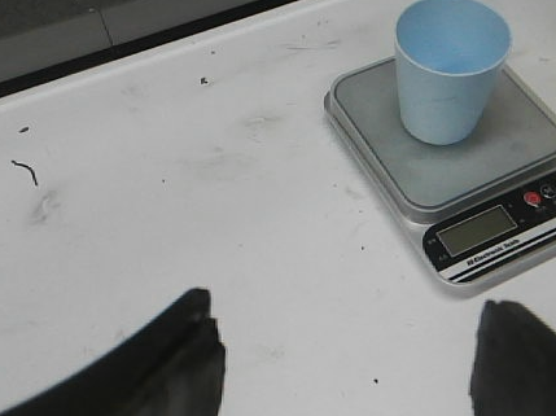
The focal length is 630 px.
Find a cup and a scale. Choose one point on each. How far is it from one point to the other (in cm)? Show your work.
Cup: pixel (452, 39), depth ≈ 45.0 cm
Scale: pixel (486, 205), depth ≈ 45.0 cm
Difference across the image ≈ 12.0 cm
Depth difference = 45.0 − 45.0 = 0.0 cm
Straight-line distance = √(difference across the image² + depth difference²) = √(12.0² + 0.0²) = 12.0 cm
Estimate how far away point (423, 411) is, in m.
0.387
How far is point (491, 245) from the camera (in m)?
0.432
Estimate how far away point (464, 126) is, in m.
0.442
